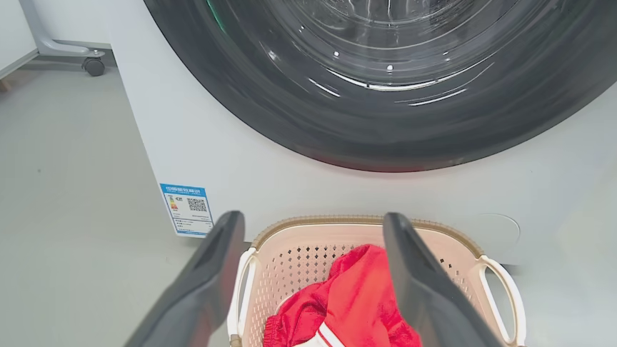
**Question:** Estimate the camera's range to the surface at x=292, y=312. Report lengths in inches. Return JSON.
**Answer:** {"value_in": 16.6}

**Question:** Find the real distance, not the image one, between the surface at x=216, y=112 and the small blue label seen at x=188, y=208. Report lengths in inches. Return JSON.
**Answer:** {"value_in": 6.9}

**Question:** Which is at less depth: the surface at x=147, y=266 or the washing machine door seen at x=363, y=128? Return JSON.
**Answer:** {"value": "washing machine door seen at x=363, y=128"}

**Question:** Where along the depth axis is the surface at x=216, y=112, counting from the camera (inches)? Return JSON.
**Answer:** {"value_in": 17.3}

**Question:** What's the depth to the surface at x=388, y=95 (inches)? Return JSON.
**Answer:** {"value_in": 15.0}

